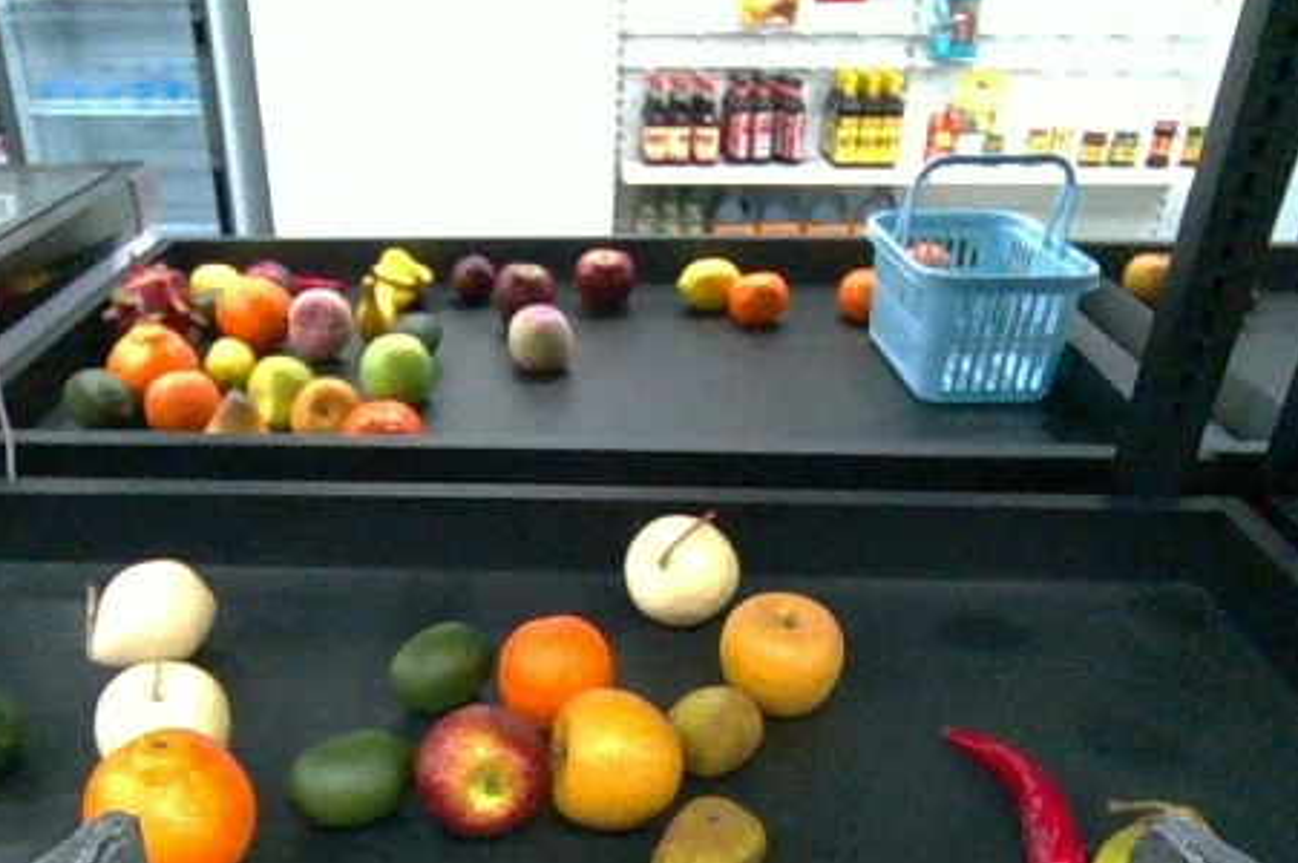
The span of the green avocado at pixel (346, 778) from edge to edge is 73 mm.
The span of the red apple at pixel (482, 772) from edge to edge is 79 mm.
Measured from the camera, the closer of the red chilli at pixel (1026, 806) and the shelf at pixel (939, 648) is the red chilli.
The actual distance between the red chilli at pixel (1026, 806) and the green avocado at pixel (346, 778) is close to 413 mm.
